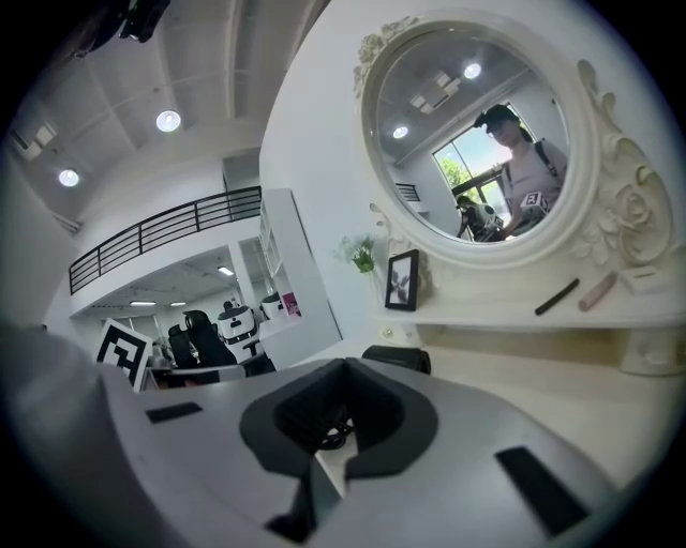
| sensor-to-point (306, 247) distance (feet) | 4.4 |
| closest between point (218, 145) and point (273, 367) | point (273, 367) |
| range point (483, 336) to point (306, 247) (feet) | 4.2 |
